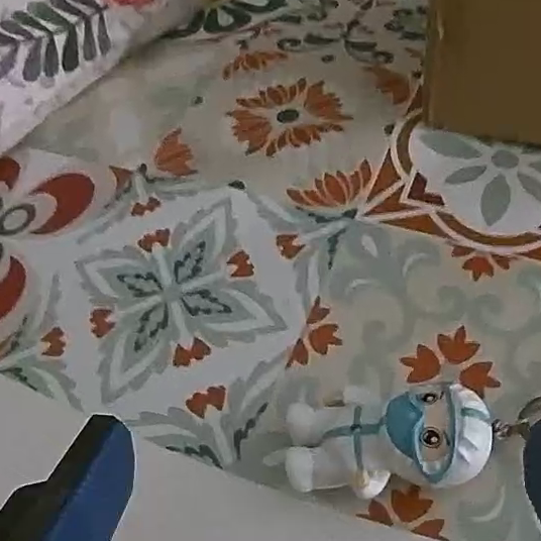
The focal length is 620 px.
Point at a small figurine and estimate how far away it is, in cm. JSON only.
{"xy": [433, 438], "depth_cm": 13.9}
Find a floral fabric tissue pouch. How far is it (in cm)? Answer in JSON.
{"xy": [29, 28], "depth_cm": 23.7}
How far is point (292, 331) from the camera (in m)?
0.19
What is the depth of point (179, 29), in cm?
32.0
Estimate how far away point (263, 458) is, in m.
0.16
